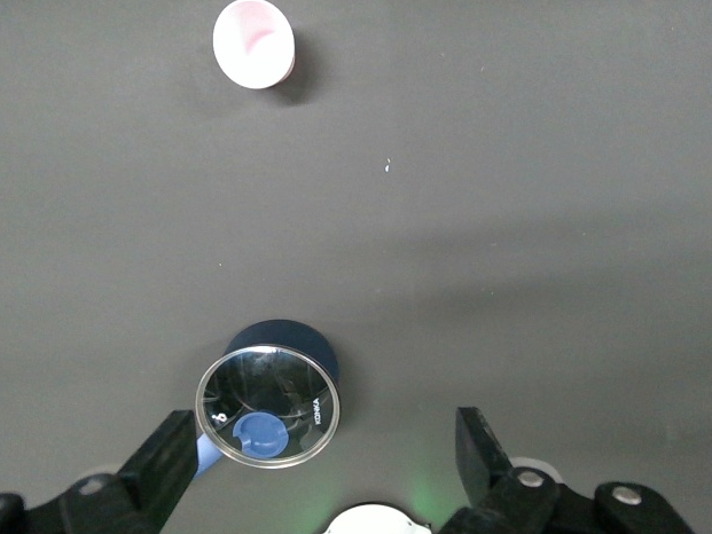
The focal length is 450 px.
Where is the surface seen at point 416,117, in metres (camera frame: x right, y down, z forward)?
(0.069, -0.171, 0.508)

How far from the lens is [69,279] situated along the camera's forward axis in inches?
22.25

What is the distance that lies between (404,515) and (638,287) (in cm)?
47.8

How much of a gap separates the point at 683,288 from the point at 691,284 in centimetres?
1.0

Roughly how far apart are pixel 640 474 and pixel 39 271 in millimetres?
898

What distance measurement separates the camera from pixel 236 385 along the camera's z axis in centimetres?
52.2

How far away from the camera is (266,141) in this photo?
515 millimetres

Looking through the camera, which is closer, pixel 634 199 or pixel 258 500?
pixel 634 199

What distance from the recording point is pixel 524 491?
0.100m

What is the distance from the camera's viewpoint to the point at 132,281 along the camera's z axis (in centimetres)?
56.6

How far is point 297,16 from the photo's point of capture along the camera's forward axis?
476 mm

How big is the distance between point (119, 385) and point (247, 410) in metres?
0.219

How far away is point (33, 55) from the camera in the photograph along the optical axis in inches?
19.08

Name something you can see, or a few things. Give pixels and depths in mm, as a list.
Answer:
- dark saucepan (268, 406): 528 mm

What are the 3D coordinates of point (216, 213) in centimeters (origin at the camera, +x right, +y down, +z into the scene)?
(-17.0, -6.5, 54.0)

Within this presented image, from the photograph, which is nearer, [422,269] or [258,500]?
[422,269]

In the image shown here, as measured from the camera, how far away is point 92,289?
1.868 feet
